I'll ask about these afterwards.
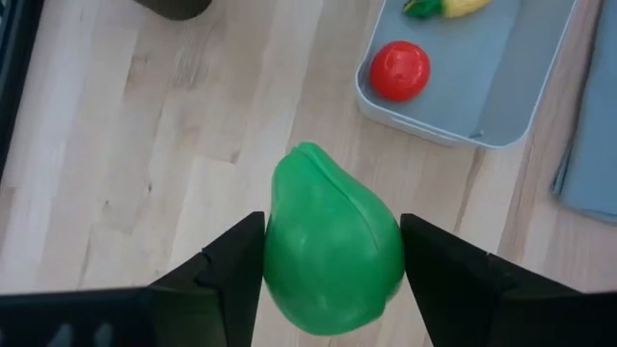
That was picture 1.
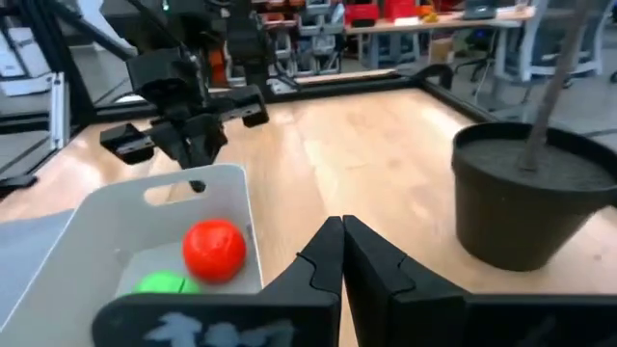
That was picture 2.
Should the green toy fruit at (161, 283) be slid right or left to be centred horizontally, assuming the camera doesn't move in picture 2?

Right

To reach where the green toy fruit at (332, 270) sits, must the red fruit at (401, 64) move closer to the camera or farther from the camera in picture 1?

Closer

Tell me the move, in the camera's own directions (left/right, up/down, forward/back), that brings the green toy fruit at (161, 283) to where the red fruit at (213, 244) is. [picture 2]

Right by 2.5 cm, up by 1.9 cm and forward by 3.6 cm

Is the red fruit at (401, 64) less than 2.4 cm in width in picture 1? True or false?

False

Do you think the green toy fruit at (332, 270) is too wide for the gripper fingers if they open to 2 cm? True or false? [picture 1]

True

